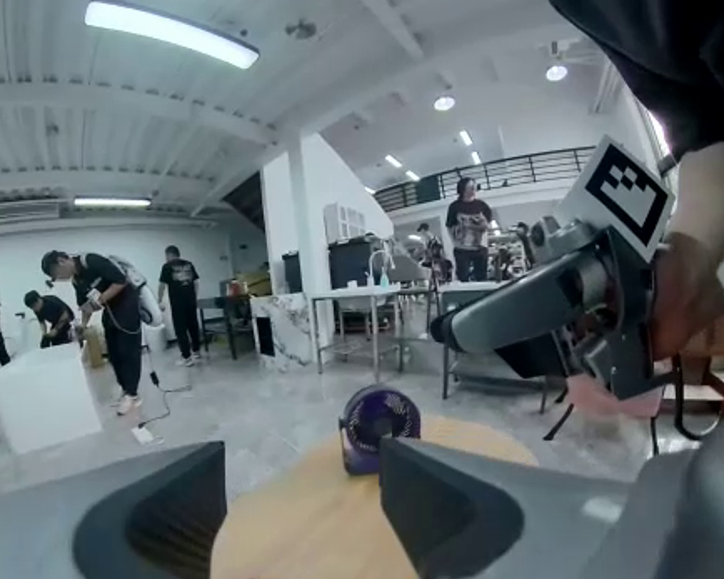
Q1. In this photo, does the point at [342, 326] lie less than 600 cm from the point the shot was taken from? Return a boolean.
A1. True

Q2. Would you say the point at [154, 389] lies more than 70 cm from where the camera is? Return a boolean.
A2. True

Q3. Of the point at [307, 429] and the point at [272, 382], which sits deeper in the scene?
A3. My answer is the point at [272, 382].

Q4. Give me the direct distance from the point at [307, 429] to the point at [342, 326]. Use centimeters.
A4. Around 139 cm.

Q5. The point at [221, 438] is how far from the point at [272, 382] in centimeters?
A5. Best guess: 92 cm.

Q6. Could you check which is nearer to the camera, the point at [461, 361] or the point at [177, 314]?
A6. The point at [461, 361], I think.

